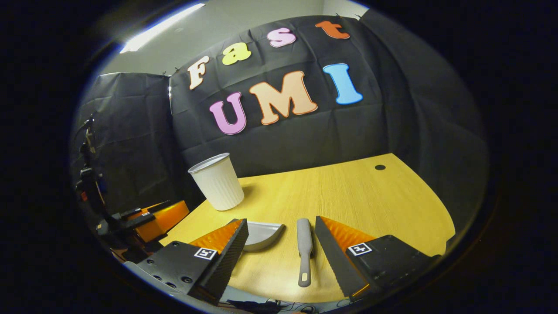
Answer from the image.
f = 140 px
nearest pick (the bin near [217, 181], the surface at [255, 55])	The bin near [217, 181]
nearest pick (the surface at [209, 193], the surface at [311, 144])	The surface at [209, 193]
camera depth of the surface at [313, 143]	0.68 metres
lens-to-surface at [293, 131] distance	0.68 metres
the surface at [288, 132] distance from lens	0.69 metres
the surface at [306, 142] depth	0.69 metres
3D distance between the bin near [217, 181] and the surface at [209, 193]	0.06 metres
